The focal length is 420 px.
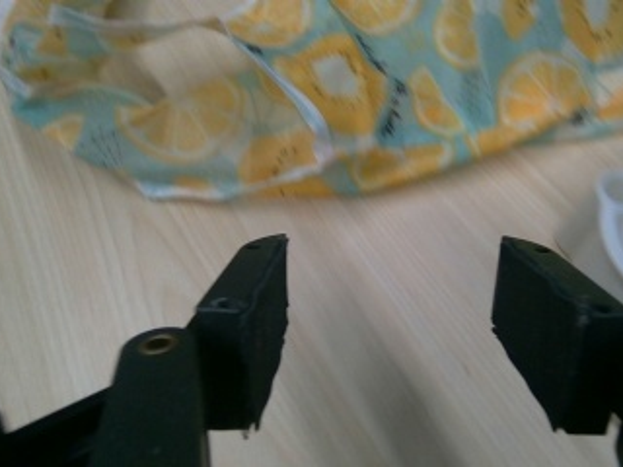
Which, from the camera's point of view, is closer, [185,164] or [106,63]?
[185,164]

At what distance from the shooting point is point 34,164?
0.214 metres

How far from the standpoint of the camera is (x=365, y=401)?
0.142m

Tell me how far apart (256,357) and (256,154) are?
0.134m

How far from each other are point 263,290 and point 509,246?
5.3cm

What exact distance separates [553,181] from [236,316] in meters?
0.160

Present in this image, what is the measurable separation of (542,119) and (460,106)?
3.7 cm

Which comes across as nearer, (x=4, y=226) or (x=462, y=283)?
(x=462, y=283)

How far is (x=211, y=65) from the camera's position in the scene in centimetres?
23.2

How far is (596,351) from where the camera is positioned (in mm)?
65

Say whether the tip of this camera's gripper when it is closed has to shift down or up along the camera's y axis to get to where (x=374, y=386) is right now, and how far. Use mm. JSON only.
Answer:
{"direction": "down", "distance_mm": 46}

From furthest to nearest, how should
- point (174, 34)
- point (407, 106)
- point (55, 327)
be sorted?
1. point (174, 34)
2. point (407, 106)
3. point (55, 327)

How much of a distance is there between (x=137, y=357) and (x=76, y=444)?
0.047 ft

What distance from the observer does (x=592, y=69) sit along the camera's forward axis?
18.6 centimetres

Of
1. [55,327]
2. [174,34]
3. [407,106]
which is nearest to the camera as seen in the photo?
[55,327]

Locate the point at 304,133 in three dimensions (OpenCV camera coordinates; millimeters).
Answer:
(-3, -46, 195)

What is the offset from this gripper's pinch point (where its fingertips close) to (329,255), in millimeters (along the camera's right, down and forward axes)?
(-11, 2, 60)

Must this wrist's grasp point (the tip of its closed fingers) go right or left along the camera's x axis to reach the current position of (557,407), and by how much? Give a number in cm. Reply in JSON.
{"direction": "right", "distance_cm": 2.4}

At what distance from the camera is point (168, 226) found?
7.37 inches

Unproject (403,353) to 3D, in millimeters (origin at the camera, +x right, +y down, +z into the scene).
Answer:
(33, 43, 148)

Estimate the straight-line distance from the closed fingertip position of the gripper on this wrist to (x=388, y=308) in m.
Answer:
0.052

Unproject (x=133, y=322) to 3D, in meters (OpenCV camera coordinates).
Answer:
(-0.067, 0.034, 0.167)

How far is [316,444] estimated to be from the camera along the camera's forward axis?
138mm

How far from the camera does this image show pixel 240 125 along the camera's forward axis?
203 mm

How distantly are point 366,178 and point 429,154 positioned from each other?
0.030 m

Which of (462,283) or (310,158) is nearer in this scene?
(462,283)

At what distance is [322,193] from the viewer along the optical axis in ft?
0.609
